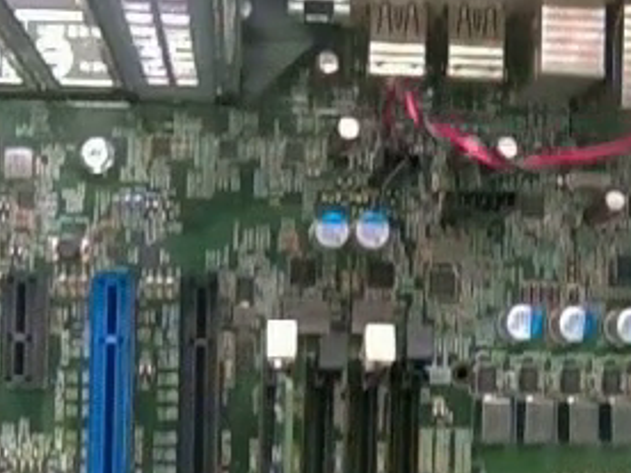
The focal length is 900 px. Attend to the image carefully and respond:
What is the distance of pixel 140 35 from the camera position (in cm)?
17.7

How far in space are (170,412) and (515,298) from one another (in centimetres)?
8.8

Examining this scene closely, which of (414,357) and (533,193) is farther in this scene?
(533,193)

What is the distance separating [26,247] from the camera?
21.3 centimetres

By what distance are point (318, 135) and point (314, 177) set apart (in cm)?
1.0

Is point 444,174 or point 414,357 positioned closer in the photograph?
point 414,357

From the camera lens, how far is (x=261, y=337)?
0.215 meters

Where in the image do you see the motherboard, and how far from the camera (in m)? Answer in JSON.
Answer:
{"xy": [222, 202], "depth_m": 0.219}

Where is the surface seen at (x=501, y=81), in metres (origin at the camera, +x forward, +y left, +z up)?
(0.215, -0.043, 0.035)

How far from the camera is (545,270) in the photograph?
0.735 feet

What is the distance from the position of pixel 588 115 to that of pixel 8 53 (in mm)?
132

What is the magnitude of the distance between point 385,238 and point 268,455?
58 millimetres

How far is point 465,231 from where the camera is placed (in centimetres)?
22.3

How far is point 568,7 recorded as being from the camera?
0.664 feet

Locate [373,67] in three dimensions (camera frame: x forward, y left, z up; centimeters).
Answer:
(21.1, -1.3, 3.8)

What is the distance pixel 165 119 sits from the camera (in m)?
0.220

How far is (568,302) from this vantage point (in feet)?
0.733
